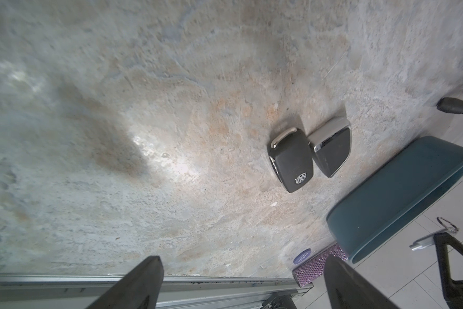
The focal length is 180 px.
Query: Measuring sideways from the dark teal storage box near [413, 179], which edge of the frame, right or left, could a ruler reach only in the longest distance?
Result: Left.
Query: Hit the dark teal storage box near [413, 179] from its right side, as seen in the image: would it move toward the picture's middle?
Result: Yes.
